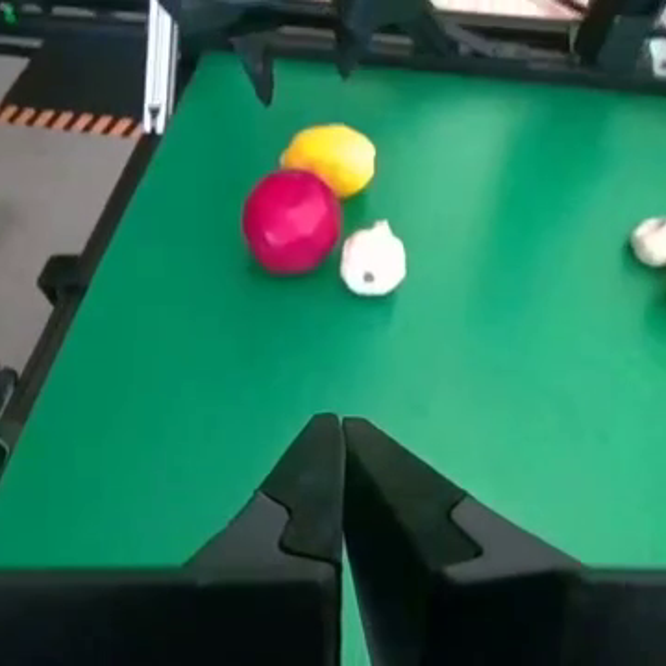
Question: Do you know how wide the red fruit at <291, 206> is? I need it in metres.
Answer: 0.063 m

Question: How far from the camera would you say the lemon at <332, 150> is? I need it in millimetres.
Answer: 427 mm

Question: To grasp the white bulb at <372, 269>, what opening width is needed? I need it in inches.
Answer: 1.7 in

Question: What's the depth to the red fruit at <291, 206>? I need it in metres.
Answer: 0.380 m

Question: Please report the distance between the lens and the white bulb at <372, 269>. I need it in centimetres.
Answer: 38.6 cm

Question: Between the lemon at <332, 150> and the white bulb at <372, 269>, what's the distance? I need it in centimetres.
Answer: 10.1 cm

